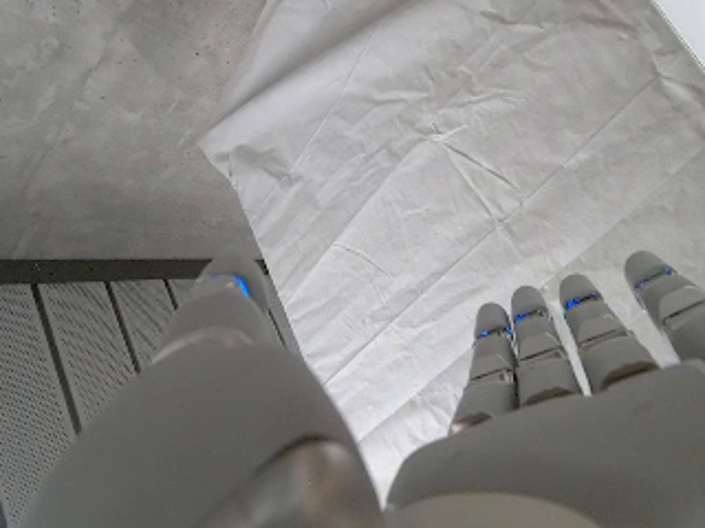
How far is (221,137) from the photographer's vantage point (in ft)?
3.953

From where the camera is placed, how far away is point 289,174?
108.2cm

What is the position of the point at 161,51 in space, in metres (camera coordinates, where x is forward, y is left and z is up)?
(1.224, 0.430, 0.452)

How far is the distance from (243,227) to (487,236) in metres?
1.376

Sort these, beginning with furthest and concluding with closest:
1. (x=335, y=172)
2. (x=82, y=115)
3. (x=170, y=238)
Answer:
(x=170, y=238)
(x=82, y=115)
(x=335, y=172)

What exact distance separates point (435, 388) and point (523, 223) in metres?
0.298

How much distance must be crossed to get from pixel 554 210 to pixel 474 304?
188 millimetres

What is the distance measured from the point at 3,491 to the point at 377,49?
4.043 feet

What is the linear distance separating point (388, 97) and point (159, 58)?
627 mm

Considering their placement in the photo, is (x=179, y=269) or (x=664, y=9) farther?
(x=179, y=269)

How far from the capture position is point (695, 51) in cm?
28.7

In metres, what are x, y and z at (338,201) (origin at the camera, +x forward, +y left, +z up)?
(0.980, 0.021, 0.113)

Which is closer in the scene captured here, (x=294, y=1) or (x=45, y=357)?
(x=294, y=1)

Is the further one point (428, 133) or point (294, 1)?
point (294, 1)

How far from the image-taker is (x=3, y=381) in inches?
53.76

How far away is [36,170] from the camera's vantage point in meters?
1.343

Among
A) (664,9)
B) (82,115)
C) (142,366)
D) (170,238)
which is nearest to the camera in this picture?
(664,9)

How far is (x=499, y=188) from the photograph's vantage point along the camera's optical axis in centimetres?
76.6

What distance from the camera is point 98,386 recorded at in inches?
59.23

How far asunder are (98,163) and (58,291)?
0.420 meters

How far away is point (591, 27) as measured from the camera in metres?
0.677

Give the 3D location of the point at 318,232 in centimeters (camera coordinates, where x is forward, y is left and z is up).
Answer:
(101.4, 6.1, 5.8)

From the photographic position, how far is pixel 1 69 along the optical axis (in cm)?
110.2
